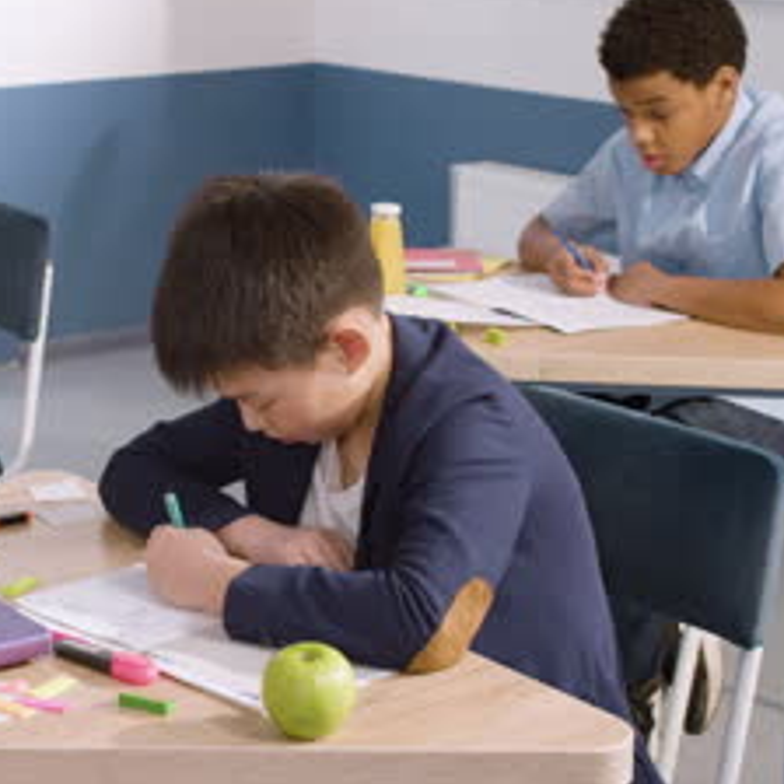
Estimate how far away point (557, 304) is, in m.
2.98
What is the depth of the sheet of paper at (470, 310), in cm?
293.0
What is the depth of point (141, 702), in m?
1.55
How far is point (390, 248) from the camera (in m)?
3.03
